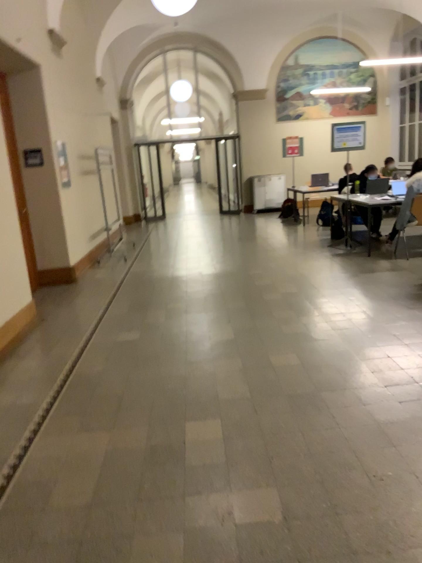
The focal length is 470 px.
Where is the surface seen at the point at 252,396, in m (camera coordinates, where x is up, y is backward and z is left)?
(-0.73, -2.87, -0.26)

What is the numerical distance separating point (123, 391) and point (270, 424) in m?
1.07

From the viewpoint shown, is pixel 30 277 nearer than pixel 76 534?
No

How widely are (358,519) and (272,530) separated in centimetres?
33

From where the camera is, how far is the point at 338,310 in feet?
14.0

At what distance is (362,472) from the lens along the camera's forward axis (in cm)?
207

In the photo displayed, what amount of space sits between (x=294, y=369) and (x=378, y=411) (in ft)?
2.35

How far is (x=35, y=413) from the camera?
2.93 meters

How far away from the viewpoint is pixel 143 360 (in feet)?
11.8

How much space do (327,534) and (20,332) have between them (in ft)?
11.2

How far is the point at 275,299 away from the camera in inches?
188

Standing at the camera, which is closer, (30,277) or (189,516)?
(189,516)

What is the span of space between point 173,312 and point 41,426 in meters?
2.07

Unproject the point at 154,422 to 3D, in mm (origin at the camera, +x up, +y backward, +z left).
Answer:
(-837, -2686, 320)

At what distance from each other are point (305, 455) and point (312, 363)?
1.07m

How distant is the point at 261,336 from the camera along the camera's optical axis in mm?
3836

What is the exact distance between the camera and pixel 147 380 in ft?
10.6

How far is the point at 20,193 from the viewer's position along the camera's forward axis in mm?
4496

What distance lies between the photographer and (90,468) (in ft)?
7.58

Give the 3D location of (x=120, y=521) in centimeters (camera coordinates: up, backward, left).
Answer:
(-101, -193, 37)
